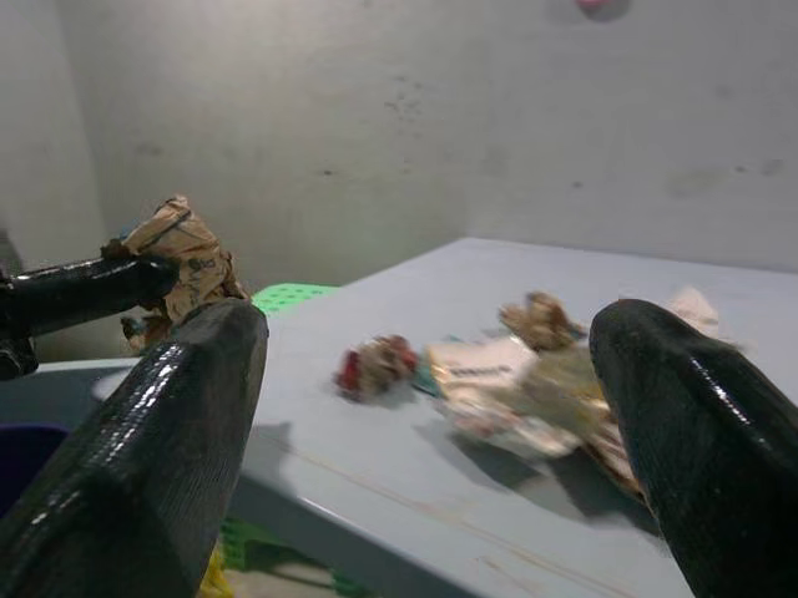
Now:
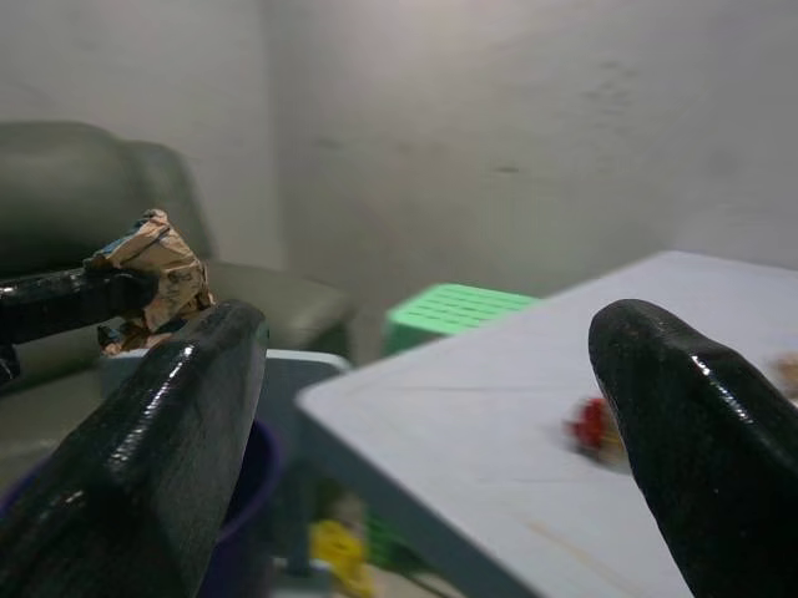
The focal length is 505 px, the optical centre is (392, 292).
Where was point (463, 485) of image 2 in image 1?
hidden
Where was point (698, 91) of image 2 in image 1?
[471, 103]
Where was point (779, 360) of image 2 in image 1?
[503, 306]
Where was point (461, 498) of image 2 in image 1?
hidden
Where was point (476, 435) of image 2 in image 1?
hidden
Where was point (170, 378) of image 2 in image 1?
on the gripper
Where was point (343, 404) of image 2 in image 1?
hidden
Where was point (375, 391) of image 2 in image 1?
hidden
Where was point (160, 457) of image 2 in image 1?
on the gripper
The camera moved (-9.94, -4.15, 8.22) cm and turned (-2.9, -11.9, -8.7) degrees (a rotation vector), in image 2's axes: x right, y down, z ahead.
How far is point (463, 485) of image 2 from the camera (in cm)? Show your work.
Match in image 1: hidden, so can't triangulate
Depth by eye ≈ 30.4 cm
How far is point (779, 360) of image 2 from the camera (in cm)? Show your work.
Match in image 1: (503, 306)
Lens distortion: too large to triangulate
Depth by eye ≈ 40.4 cm
